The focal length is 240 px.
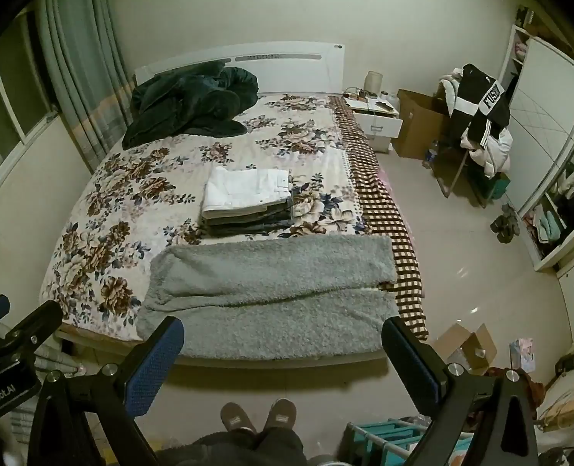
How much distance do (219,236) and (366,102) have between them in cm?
161.1

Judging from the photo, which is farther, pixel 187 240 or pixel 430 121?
pixel 430 121

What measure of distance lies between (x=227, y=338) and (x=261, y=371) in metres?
0.47

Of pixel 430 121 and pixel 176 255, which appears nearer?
pixel 176 255

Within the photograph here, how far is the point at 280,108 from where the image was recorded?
1484 millimetres

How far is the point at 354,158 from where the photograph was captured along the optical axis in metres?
1.10

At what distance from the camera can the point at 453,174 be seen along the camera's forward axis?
174.7 centimetres

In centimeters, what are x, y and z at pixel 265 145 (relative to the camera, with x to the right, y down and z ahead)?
(-11.1, -47.5, 120.2)

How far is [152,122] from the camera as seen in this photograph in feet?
3.94

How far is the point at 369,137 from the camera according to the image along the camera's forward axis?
5.833 feet

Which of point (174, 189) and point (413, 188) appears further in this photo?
point (413, 188)

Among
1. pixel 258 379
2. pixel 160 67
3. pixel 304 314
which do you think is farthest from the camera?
pixel 160 67

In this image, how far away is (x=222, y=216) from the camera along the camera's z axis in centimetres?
78.0

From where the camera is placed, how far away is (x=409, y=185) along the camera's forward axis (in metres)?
1.75

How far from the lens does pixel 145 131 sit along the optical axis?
47.93 inches

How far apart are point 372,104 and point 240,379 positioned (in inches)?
81.49

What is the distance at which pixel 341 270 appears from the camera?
0.76 meters

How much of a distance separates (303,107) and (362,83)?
27.52 inches

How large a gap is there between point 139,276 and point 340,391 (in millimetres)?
1038

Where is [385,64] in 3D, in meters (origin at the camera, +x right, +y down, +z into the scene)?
(0.836, -1.454, 1.498)

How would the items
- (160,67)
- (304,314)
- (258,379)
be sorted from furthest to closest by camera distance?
1. (160,67)
2. (258,379)
3. (304,314)

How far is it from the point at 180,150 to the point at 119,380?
1.34 meters

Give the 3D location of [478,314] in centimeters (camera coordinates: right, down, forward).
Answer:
(128.6, 50.5, 110.7)
